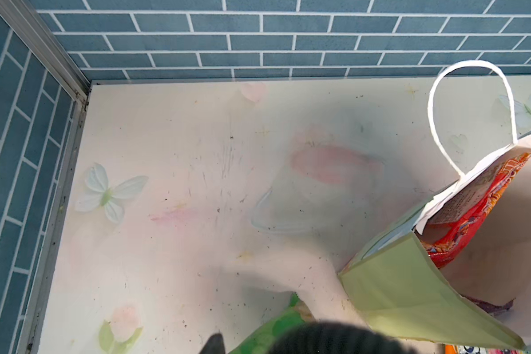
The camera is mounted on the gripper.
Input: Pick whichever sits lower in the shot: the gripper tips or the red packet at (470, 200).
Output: The gripper tips are lower in the shot.
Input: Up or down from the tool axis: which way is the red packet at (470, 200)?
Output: The gripper should go down.
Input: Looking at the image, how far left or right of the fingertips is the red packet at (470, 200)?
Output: It comes to 207 millimeters right.
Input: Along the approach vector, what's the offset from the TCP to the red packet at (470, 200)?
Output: Roughly 223 millimeters ahead of the tips.
